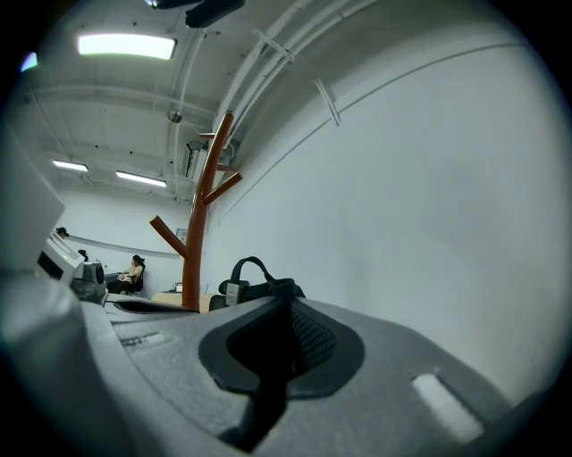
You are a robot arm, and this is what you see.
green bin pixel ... Not visible
depth margin the surface at [211, 291] over the surface at [264, 246] ... 1.426 m
wooden coat stand visible ... Yes
